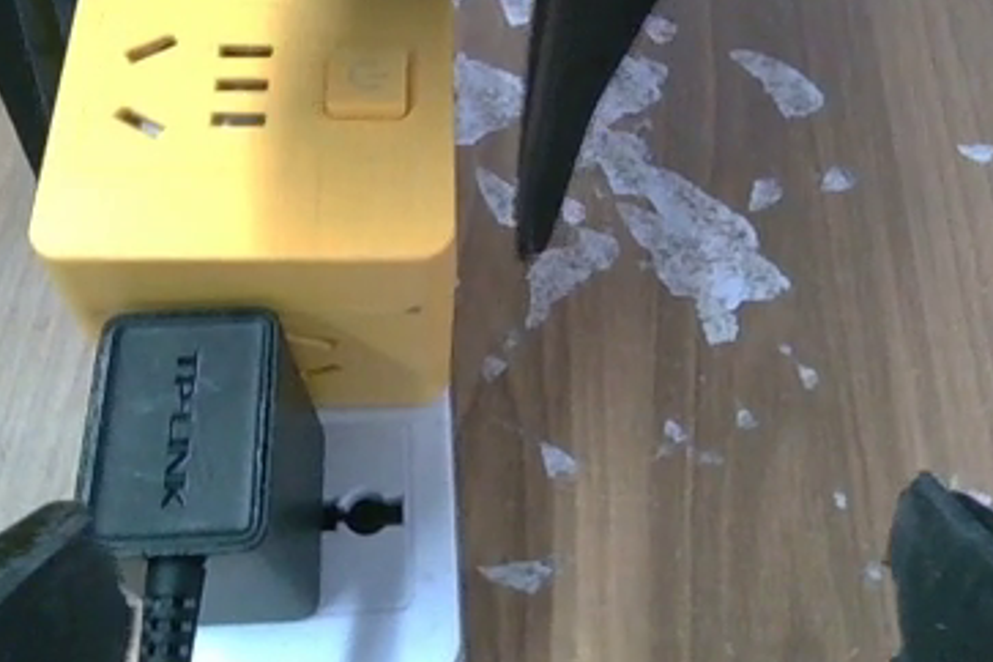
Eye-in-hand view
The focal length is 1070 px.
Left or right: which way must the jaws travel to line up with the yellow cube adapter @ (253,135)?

left

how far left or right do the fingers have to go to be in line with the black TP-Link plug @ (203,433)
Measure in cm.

left 4.1 cm

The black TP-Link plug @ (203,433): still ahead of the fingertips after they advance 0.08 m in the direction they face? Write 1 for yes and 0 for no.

0

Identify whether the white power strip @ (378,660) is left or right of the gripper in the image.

left

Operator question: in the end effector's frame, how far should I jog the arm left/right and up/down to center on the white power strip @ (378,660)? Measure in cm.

left 2.1 cm; down 7.3 cm

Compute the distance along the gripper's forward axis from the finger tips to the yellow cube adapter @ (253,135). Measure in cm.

7.2 cm

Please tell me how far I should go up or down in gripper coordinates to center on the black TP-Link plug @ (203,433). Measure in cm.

down 2.1 cm

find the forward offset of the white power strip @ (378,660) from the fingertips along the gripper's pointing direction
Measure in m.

0.051 m

